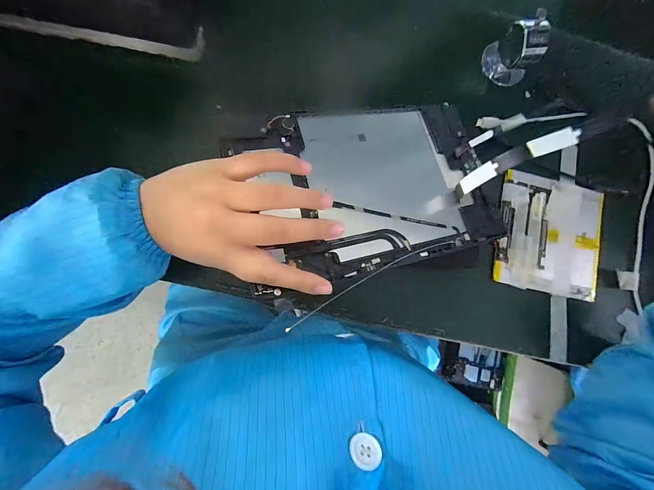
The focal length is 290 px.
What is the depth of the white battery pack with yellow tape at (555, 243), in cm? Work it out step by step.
Edges: (556, 179), (543, 292)
Physical span ≈ 12.6 cm
Span in pixels = √((556 - 543)² + (292 - 179)²) = 114 px
Distance = focal length × physical span / span in pixels = 290 × 12.6 / 114 = 32.1 cm
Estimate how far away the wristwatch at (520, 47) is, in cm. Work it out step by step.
Edges: (486, 77), (549, 22)
Physical span ≈ 9.3 cm
Span in pixels = √((549 - 486)² + (77 - 22)²) = 84 px
Distance = focal length × physical span / span in pixels = 290 × 9.3 / 84 = 32.1 cm
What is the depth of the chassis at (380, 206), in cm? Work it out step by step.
Edges: (269, 212), (474, 152)
Physical span ≈ 18.6 cm
Span in pixels = √((474 - 269)² + (212 - 152)²) = 214 px
Distance = focal length × physical span / span in pixels = 290 × 18.6 / 214 = 25.2 cm
